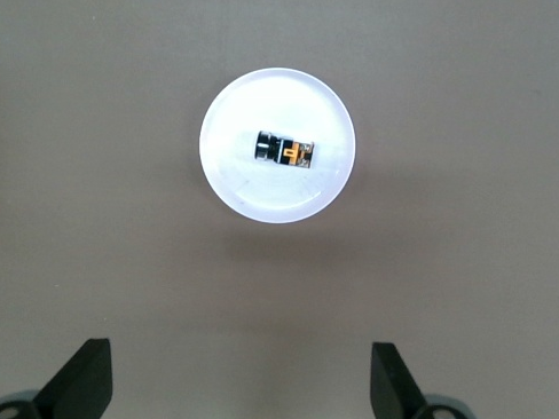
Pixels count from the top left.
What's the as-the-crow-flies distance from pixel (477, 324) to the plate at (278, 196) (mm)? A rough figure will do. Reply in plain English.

Just about 313 mm.

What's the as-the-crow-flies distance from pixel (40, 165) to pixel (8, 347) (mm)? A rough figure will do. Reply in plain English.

Just about 269 mm.

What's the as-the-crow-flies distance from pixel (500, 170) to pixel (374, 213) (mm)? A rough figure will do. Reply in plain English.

Just about 160 mm.

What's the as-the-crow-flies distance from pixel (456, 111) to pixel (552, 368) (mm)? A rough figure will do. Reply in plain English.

Just about 374 mm.

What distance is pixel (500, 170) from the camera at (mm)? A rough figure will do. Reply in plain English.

536 mm or so.

